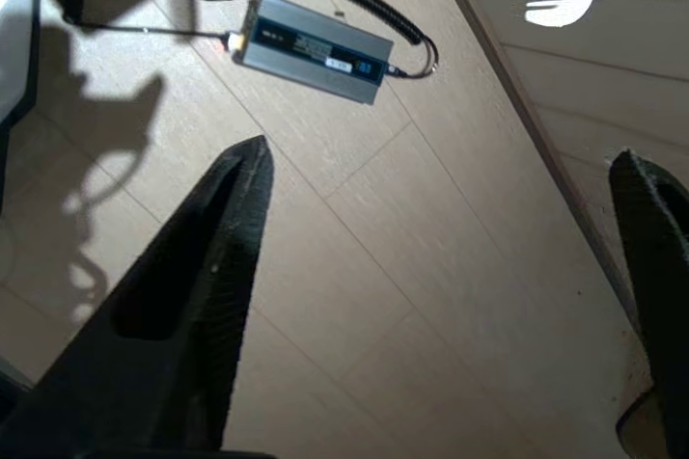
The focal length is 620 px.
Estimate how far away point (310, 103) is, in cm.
93.4
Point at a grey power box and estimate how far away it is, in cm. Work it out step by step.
Pixel: (304, 47)
Edges: (244, 25), (386, 73)
Apparent size = √((386 − 244)² + (73 − 25)²) = 150 px
True size ≈ 22.6 cm
Depth = focal length × true size ÷ apparent size = 620 × 22.6 ÷ 150 = 93.4 cm
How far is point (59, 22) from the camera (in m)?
0.777
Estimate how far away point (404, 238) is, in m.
1.058
